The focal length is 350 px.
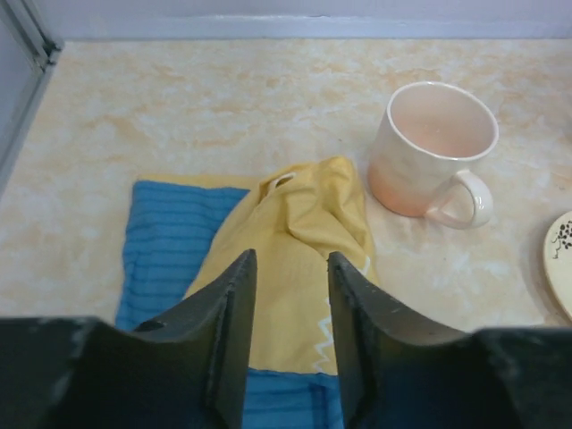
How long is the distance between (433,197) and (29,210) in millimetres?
355

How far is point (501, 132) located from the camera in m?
0.394

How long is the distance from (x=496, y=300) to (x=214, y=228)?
24.2 centimetres

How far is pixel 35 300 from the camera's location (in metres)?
0.269

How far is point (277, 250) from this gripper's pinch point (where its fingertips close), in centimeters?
11.9

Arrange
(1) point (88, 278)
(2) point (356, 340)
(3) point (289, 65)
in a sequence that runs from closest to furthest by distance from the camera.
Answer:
(2) point (356, 340), (1) point (88, 278), (3) point (289, 65)

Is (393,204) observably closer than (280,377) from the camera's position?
No

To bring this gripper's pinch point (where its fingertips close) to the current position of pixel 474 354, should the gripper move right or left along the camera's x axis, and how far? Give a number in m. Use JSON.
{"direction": "right", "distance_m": 0.018}

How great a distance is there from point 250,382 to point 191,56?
15.31 inches

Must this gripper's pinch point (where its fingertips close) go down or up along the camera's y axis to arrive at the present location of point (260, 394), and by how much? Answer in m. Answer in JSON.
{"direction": "down", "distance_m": 0.102}

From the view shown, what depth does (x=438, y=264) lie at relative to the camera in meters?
0.302

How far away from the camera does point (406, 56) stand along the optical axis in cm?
46.4

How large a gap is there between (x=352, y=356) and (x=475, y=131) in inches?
10.52

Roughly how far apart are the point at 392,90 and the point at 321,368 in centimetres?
33.6

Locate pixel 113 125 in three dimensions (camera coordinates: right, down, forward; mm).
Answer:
(-189, -96, 371)

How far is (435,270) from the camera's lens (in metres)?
0.299

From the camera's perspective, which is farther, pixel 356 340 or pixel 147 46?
pixel 147 46

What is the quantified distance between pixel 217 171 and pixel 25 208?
0.575 ft

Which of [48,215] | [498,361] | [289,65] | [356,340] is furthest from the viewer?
[289,65]

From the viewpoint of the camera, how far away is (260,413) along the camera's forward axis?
22.9cm

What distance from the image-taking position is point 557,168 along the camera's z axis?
369 millimetres

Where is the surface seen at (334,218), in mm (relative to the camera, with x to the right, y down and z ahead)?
(36, 3, 284)

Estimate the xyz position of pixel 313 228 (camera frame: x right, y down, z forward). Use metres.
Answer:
(0.018, 0.010, 0.272)

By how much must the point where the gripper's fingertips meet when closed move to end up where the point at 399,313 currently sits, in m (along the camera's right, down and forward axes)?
(0.025, 0.004, -0.066)

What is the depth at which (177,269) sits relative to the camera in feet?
0.897

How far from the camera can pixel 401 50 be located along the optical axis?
18.56 inches

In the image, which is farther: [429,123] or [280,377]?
[429,123]
